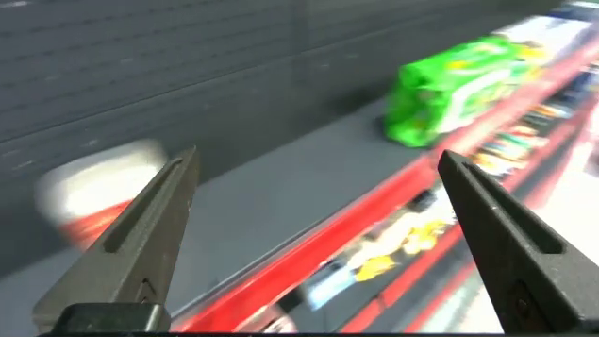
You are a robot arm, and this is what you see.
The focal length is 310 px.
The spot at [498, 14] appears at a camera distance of 106.6 centimeters.
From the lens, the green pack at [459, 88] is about 39.0 centimeters away.
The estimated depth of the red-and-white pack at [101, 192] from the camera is 29.3 centimeters.
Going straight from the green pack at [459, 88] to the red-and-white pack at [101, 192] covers 41.9 centimeters.
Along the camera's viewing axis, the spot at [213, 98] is 55.1 centimeters out.
